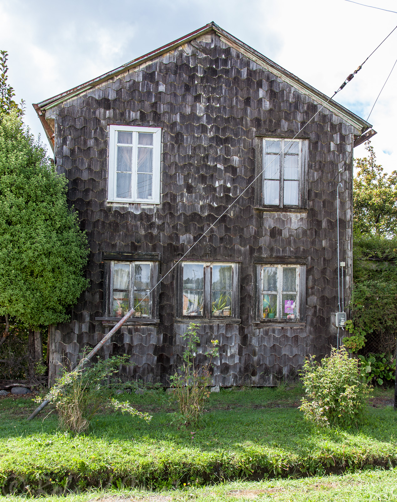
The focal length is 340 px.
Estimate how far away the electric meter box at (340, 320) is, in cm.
812.5
